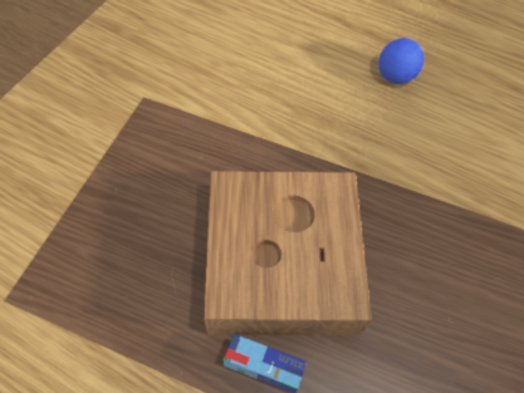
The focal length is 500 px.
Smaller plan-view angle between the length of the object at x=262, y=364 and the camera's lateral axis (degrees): 20
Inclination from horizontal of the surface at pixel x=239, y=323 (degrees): 88
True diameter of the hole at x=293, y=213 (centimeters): 4.0
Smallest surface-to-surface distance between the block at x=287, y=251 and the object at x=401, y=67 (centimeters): 16.1
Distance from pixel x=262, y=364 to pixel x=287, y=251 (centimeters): 10.1
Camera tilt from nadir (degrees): 32
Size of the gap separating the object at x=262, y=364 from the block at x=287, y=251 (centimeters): 0.6
